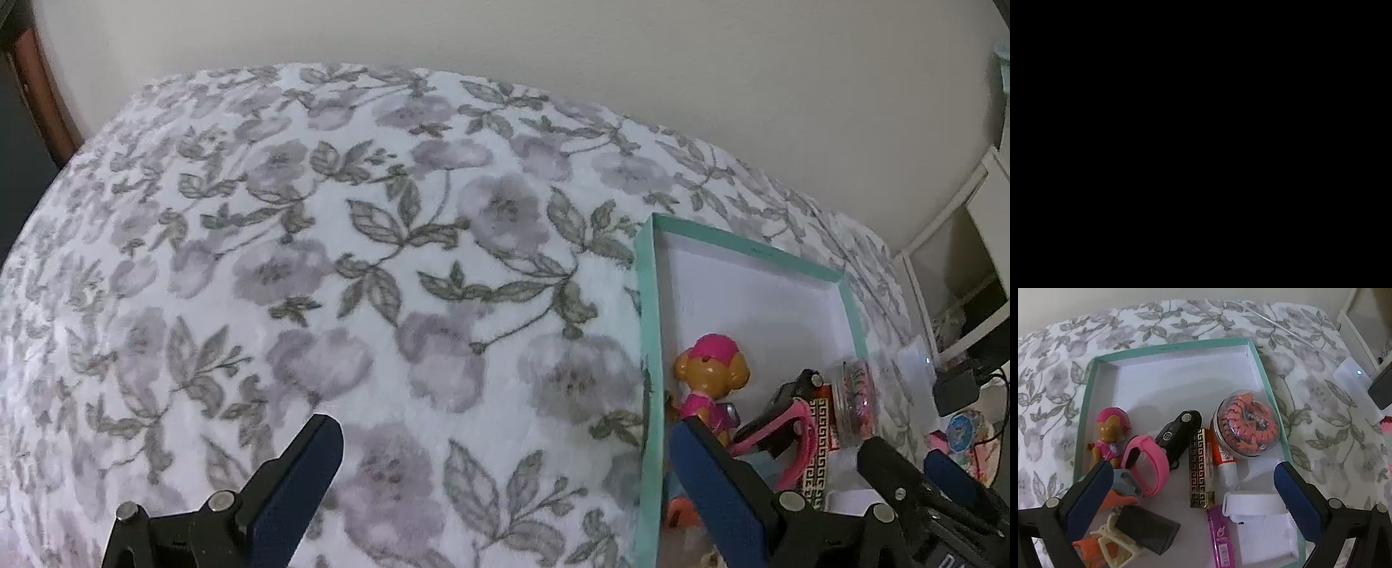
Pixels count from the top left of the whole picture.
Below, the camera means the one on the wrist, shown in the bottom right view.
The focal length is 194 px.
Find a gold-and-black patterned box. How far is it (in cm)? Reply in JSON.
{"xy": [1200, 467], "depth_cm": 18.0}
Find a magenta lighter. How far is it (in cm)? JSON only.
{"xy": [1222, 542], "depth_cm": 15.3}
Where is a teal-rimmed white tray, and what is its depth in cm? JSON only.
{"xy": [1264, 379], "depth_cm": 22.8}
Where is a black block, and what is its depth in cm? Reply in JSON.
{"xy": [1151, 528], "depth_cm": 13.9}
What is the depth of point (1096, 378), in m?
0.25
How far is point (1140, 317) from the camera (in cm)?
34.6
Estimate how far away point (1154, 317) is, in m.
0.34
